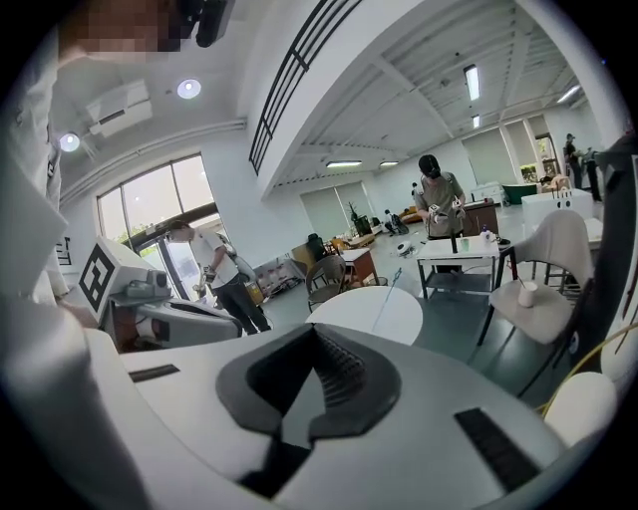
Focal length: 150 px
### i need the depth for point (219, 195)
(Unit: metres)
~3.585 m

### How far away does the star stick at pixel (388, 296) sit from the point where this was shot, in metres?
~0.641 m

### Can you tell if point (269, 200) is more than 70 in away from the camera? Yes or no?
Yes

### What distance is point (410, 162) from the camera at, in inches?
~181.8 in

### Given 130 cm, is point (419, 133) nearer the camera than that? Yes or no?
No

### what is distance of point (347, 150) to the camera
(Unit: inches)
~134.1 in

